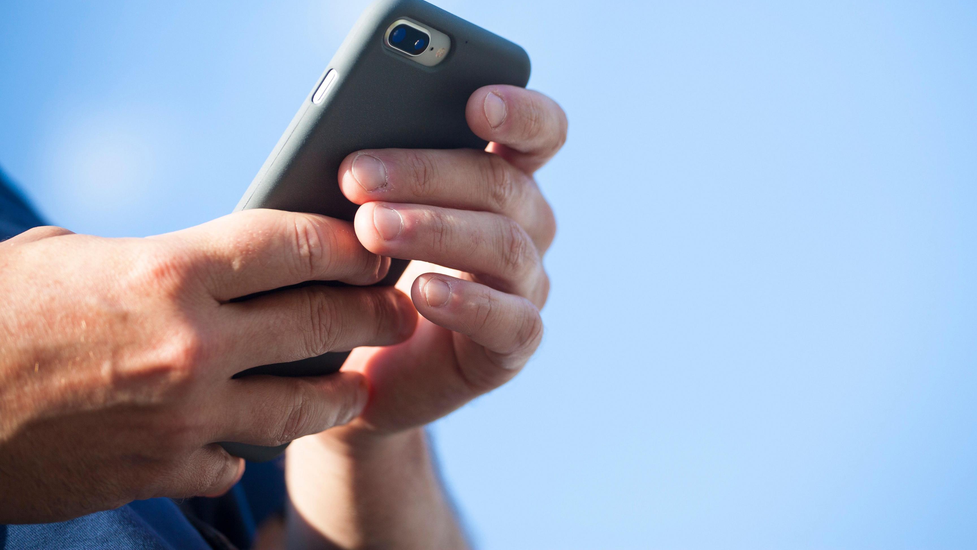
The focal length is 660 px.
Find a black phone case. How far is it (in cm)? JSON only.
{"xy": [374, 123], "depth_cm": 21.1}
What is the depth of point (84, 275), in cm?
17.2
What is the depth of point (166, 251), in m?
0.175
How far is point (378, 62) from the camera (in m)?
0.196
